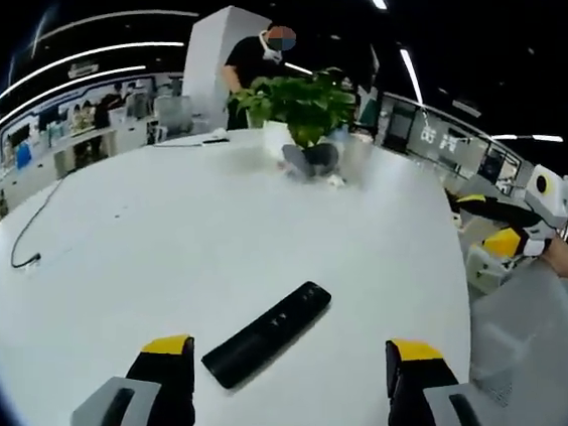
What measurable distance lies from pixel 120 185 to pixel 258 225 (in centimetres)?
40.1

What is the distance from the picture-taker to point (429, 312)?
0.215 m

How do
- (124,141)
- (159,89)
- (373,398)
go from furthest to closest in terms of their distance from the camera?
1. (159,89)
2. (124,141)
3. (373,398)

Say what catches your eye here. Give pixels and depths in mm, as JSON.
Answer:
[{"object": "large white table", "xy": [162, 226], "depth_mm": 312}, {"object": "plant", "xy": [308, 106], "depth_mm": 513}]

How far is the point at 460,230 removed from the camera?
873 mm

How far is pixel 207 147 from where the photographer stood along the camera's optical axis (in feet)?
2.484

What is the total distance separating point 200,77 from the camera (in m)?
2.351

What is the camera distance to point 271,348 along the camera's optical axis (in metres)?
0.163

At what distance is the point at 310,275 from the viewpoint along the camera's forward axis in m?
0.263

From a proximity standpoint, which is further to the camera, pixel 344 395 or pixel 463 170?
pixel 463 170

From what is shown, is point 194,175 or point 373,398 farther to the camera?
point 194,175

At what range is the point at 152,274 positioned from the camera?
225 millimetres

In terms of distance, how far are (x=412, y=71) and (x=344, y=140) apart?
177.26 inches

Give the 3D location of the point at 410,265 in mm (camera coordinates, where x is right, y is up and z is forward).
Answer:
(208, -83, 299)

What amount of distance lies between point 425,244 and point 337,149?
1.208ft

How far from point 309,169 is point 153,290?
0.432 metres

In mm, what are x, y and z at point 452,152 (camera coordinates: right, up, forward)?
(4246, 1679, 4029)

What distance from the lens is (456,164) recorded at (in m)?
4.042
